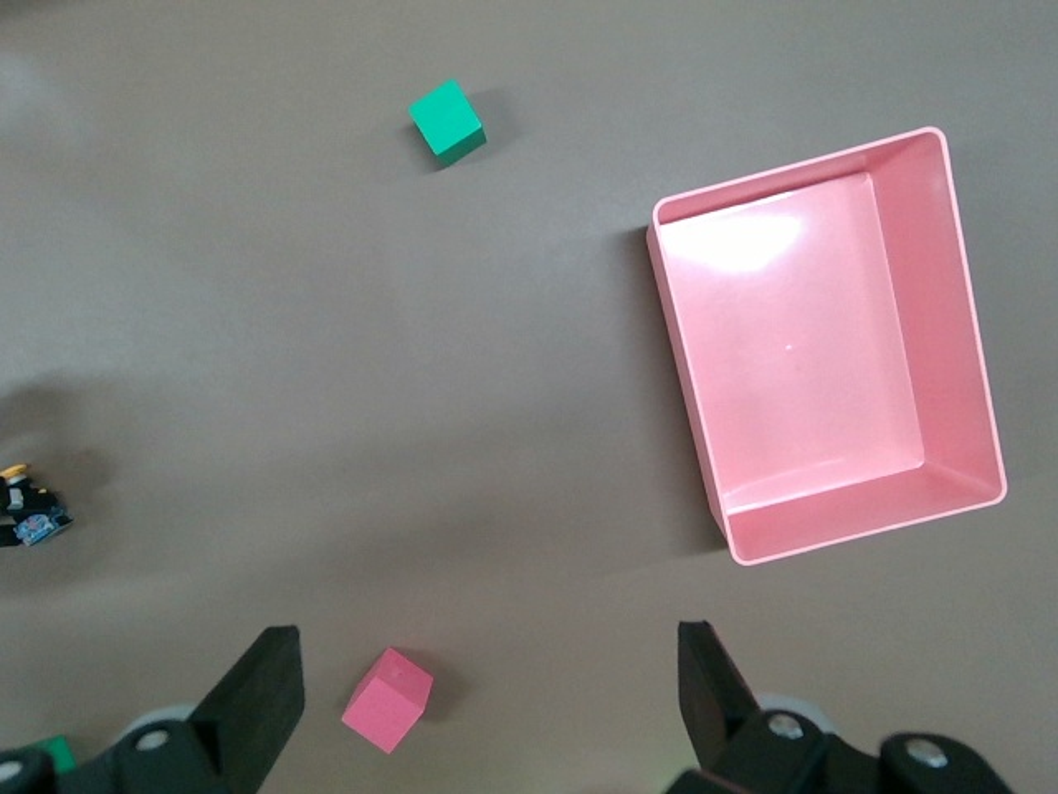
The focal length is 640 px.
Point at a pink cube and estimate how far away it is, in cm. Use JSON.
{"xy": [387, 703], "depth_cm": 61.3}
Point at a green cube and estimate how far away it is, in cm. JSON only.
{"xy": [447, 119], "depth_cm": 55.7}
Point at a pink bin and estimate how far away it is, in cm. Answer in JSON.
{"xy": [814, 277], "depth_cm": 61.7}
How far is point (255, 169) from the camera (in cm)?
61.2
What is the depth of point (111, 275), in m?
0.63
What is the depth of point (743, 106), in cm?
59.6
